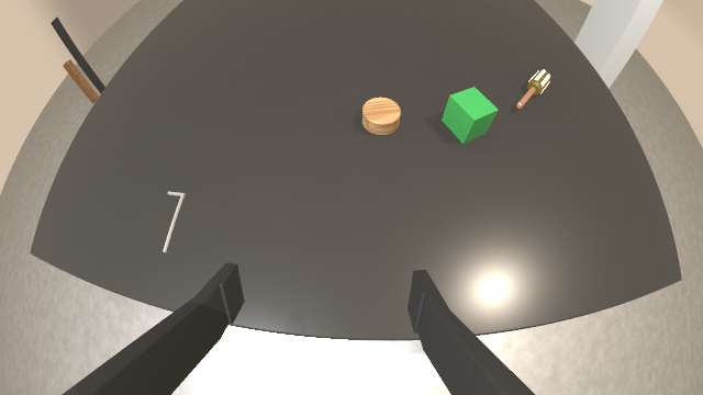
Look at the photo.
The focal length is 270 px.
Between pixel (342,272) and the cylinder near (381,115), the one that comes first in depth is pixel (342,272).
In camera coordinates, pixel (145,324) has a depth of eighty-six centimetres.
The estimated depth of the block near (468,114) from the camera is twenty-six centimetres.
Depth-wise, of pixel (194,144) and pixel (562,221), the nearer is pixel (562,221).
